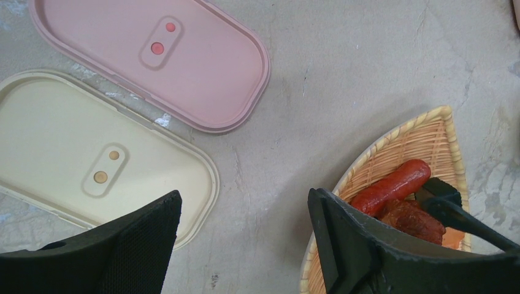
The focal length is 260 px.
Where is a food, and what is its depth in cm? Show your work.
Location: (412, 220)
Edges: (384, 207), (444, 232)
Apparent size = √((444 − 384)² + (232 − 207)²) = 65 px
Real size ≈ 6.1 cm
Depth = focal length × real size ÷ apparent size = 260 × 6.1 ÷ 65 = 24.4 cm
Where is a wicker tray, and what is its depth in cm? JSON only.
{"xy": [423, 140], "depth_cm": 26.9}
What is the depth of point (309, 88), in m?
0.261
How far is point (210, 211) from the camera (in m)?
0.249
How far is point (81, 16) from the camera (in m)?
0.204
